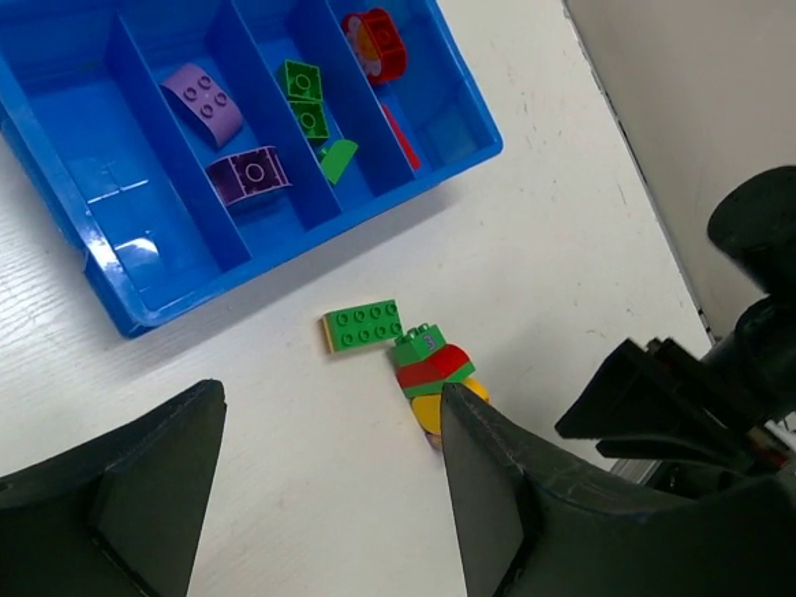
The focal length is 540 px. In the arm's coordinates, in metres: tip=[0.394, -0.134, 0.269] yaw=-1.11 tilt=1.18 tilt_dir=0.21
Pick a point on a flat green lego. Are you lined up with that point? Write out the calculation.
Flat green lego: at (365, 324)
Going straight down, the gripper lands at: (150, 430)
Error right in the image ≈ 0.153 m
Error up in the image ≈ 0.087 m
Image right, in the arm's axes = (cos(yaw), sin(yaw)) = (cos(-1.11), sin(-1.11)) = (0.445, -0.896)
Image up, in the arm's axes = (-sin(yaw), cos(yaw)) = (0.896, 0.445)
Move = error right × image right + error up × image up = 0.153 × (0.445, -0.896) + 0.087 × (0.896, 0.445) = (0.146, -0.098) m
New position = tip + move = (0.394, -0.134) + (0.146, -0.098) = (0.540, -0.232) m
Length of the move = √(0.146² + (-0.098)²) = 0.176 m
Lined up (within 0.02 m)? 0.176 ≥ 0.02, so no
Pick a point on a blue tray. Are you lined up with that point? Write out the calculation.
Blue tray: at (127, 280)
Going straight down, the gripper lands at: (150, 430)
Error right in the image ≈ -0.034 m
Error up in the image ≈ 0.075 m
Image right, in the arm's axes = (cos(yaw), sin(yaw)) = (cos(-1.11), sin(-1.11)) = (0.445, -0.896)
Image up, in the arm's axes = (-sin(yaw), cos(yaw)) = (0.896, 0.445)
Move = error right × image right + error up × image up = -0.034 × (0.445, -0.896) + 0.075 × (0.896, 0.445) = (0.052, 0.064) m
New position = tip + move = (0.394, -0.134) + (0.052, 0.064) = (0.446, -0.070) m
Length of the move = √(0.052² + 0.064²) = 0.082 m
Lined up (within 0.02 m)? 0.082 ≥ 0.02, so no
